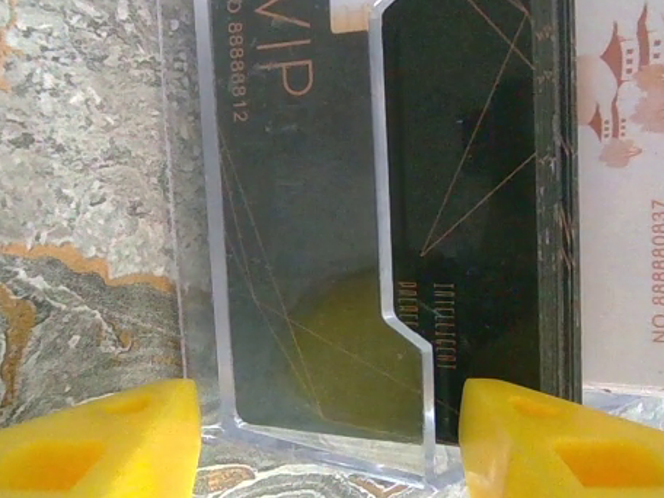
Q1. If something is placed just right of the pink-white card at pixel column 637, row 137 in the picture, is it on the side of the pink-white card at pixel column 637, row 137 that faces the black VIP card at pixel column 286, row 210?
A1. no

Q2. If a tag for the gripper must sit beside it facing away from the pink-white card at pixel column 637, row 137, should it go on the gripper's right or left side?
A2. left

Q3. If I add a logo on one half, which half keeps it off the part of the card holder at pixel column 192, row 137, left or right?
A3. right

